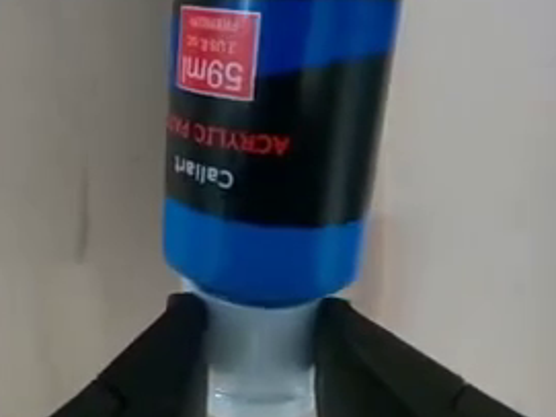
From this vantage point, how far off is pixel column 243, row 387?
104 millimeters
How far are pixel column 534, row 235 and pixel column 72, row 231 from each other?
95 millimeters
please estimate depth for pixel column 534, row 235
146 millimeters
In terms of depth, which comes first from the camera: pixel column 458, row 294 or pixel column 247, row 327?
pixel column 247, row 327
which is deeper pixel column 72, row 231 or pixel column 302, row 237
pixel column 72, row 231
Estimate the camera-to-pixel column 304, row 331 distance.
105 millimeters
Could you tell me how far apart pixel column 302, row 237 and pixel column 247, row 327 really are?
17 millimeters
